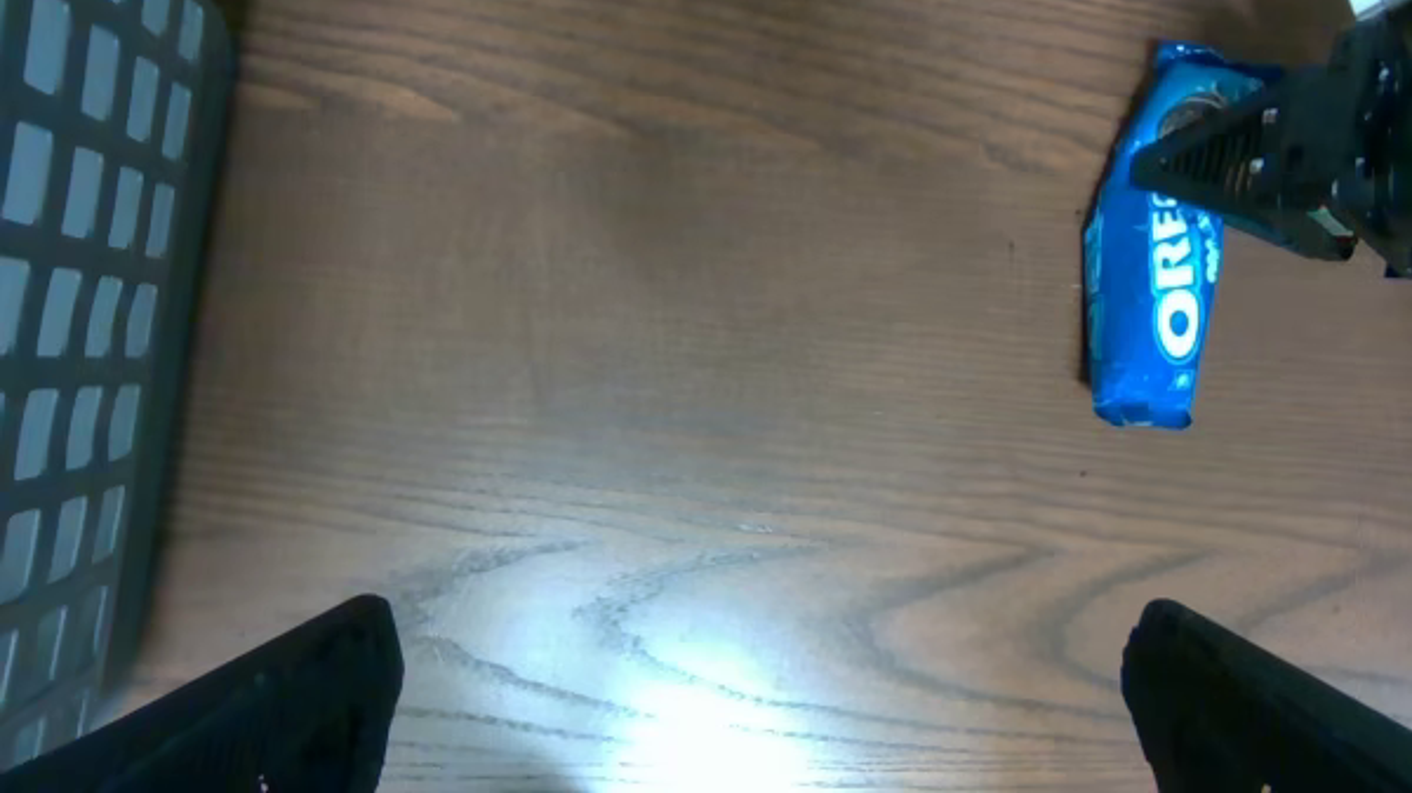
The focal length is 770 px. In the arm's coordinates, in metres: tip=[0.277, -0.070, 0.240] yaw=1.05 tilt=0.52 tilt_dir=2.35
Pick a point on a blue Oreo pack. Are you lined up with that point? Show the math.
Blue Oreo pack: pixel (1154, 241)
Where the gripper would land: (672, 467)
Error right in the picture ≈ 0.215 m
Error up in the picture ≈ 0.104 m
Picture right, in the arm's axes = (cos(yaw), sin(yaw)) = (cos(1.05), sin(1.05)) = (0.498, 0.867)
Picture up, in the arm's axes = (-sin(yaw), cos(yaw)) = (-0.867, 0.498)
Move = error right * picture right + error up * picture up = 0.215 * (0.498, 0.867) + 0.104 * (-0.867, 0.498) = (0.017, 0.238) m
Goal = tip + move = (0.277, -0.070) + (0.017, 0.238) = (0.294, 0.168) m
Length of the move = sqrt(0.017^2 + 0.238^2) = 0.239 m
Lined up (within 0.02 m)? 0.239 >= 0.02, so no
